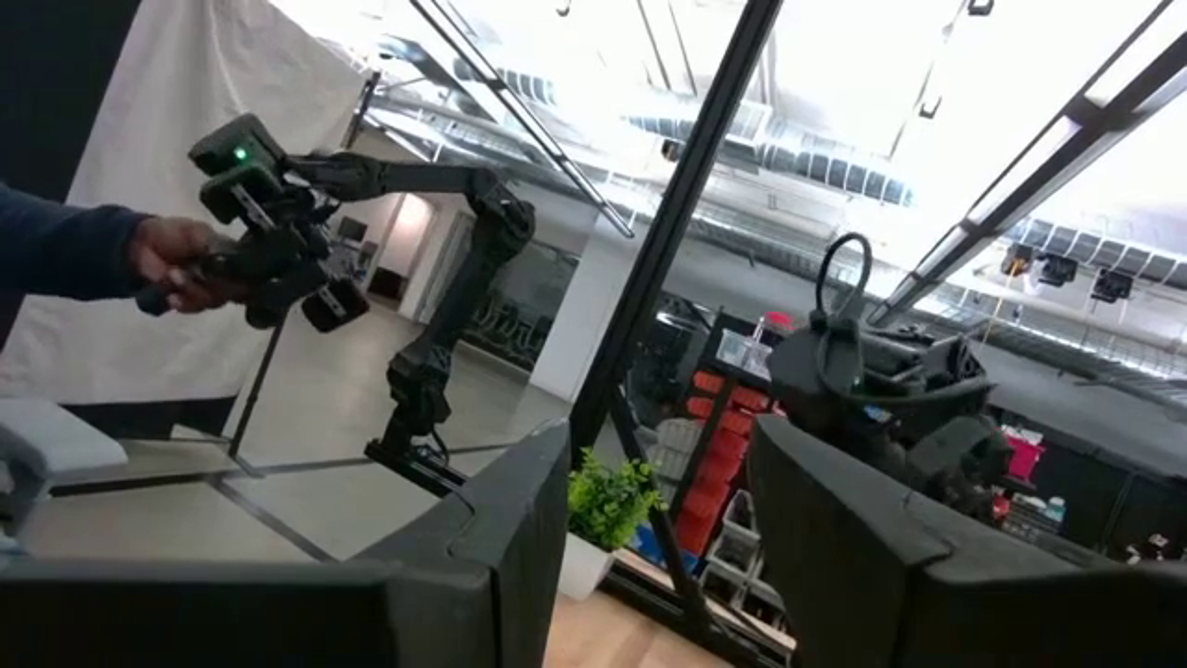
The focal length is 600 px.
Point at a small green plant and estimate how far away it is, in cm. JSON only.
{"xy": [612, 500], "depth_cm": 67.3}
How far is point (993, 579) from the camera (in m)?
0.050
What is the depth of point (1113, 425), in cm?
392.9
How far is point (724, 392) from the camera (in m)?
2.699
